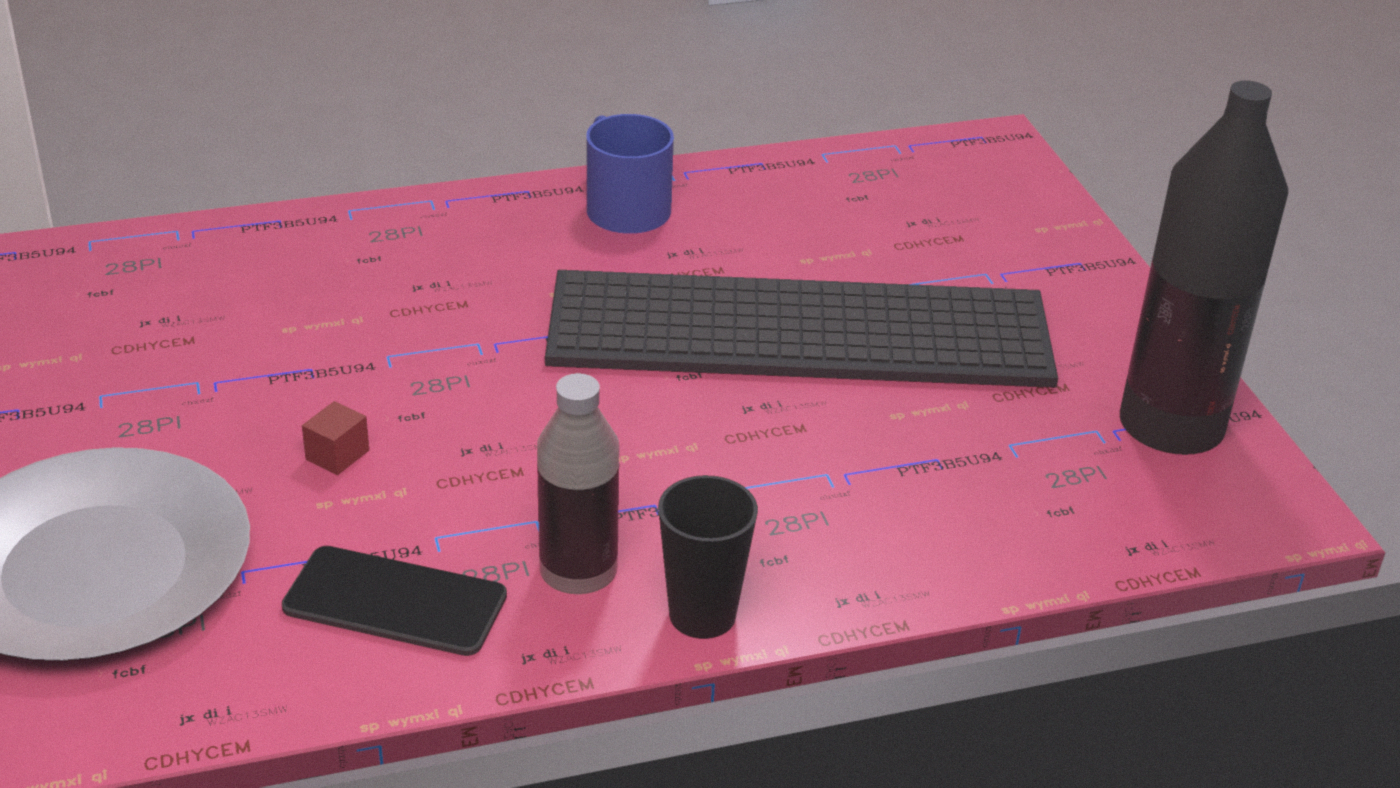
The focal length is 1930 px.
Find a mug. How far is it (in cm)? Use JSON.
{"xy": [626, 180], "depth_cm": 176.4}
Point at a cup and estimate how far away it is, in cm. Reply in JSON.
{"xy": [705, 562], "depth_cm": 132.7}
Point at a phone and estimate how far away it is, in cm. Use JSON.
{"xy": [395, 600], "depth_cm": 139.2}
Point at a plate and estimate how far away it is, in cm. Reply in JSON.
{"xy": [112, 550], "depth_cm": 142.9}
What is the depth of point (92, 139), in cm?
368.1
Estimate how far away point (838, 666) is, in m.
1.388
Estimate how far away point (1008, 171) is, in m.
1.914
